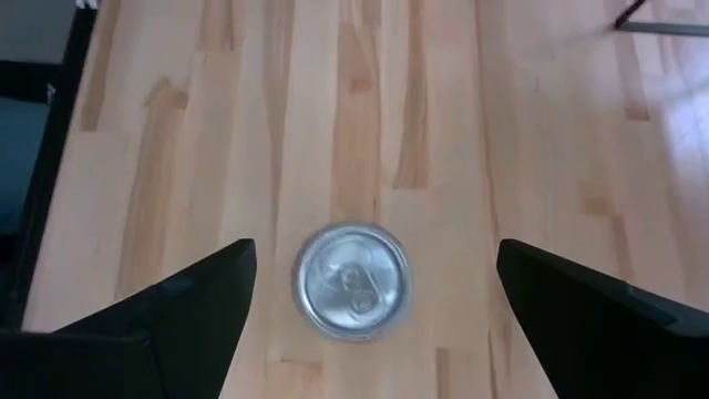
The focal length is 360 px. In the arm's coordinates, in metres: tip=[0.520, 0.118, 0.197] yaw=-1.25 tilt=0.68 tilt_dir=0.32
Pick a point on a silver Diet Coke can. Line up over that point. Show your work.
Silver Diet Coke can: pixel (353, 280)
Going straight down, the gripper lands at: (374, 277)
Gap right in the picture ≈ -0.010 m
Gap up in the picture ≈ -0.001 m
Picture right, in the arm's axes = (cos(yaw), sin(yaw)) = (cos(-1.25), sin(-1.25)) = (0.315, -0.949)
Picture up, in the arm's axes = (-sin(yaw), cos(yaw)) = (0.949, 0.315)
Move = gap right × picture right + gap up × picture up = -0.010 × (0.315, -0.949) + (-0.001) × (0.949, 0.315) = (-0.004, 0.009) m
New position = tip + move = (0.520, 0.118) + (-0.004, 0.009) = (0.516, 0.127) m
Length of the move = √((-0.004)² + 0.009²) = 0.010 m
Lined up before the move (within 0.02 m)? 0.010 < 0.02, so yes
